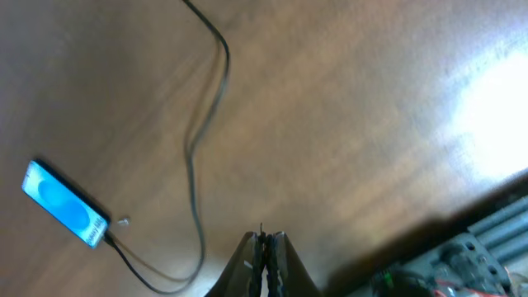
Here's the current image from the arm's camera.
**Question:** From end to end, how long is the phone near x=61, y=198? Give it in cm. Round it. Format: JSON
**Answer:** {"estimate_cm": 16}

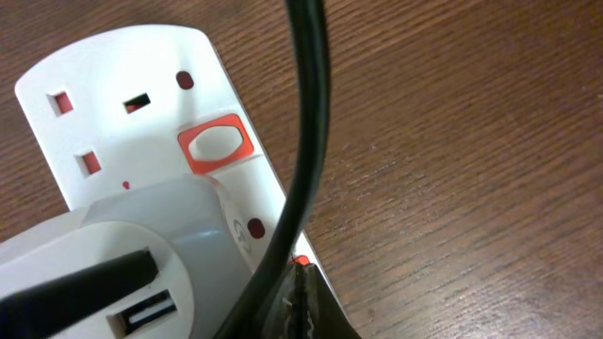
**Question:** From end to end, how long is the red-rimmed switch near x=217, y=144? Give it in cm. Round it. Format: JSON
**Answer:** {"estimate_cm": 2}

